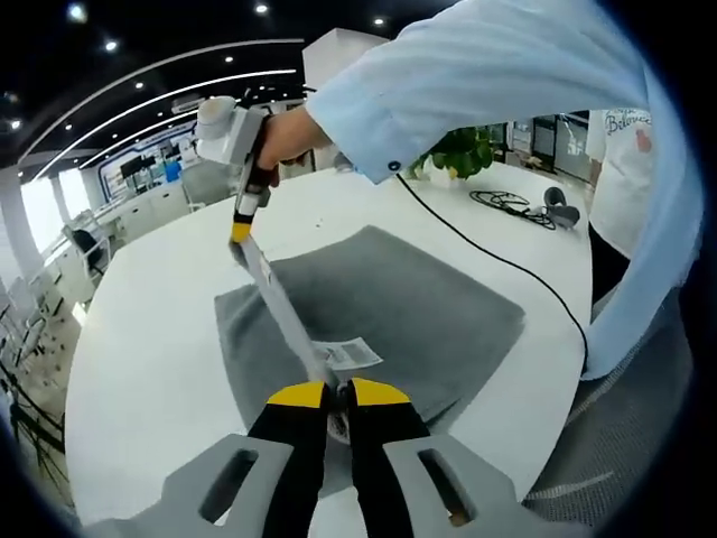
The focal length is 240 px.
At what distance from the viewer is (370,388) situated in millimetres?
97

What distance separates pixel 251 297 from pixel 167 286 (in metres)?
0.240

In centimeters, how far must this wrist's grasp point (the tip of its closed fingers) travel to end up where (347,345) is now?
14.9

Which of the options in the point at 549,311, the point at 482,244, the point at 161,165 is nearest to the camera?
the point at 549,311

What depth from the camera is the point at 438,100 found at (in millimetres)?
123

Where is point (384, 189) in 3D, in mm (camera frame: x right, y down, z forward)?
(118, -281, 766)

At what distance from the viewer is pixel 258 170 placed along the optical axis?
0.237 meters

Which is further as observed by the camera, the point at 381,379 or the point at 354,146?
the point at 381,379

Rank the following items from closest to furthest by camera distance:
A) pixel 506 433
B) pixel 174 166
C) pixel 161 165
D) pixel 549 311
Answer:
pixel 506 433
pixel 549 311
pixel 174 166
pixel 161 165

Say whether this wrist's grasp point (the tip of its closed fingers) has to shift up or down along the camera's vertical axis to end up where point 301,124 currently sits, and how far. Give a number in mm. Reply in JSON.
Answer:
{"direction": "up", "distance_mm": 195}

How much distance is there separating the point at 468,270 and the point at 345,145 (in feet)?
1.011

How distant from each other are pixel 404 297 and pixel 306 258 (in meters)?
0.200

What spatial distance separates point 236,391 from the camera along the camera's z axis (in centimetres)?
22.1

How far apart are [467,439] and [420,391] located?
7.4 cm

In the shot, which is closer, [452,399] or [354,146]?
[354,146]

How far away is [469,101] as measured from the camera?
0.372ft

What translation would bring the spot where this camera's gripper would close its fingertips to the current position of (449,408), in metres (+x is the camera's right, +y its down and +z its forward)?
(0.102, 0.084, 0.070)

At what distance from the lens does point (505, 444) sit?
146 mm

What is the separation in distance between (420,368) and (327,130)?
247 millimetres

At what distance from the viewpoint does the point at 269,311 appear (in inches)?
12.80

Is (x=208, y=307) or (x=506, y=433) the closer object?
(x=506, y=433)

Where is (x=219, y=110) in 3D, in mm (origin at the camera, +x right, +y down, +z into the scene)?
(-133, -165, 172)

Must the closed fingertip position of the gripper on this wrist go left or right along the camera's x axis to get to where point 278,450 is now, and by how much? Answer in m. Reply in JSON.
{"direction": "left", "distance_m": 0.019}

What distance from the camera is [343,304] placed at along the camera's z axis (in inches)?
13.01

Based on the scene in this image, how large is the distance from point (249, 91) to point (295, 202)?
1.766 ft

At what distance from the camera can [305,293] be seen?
1.167 ft

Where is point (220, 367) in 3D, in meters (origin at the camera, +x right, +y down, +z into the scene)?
(-0.161, 0.116, 0.248)
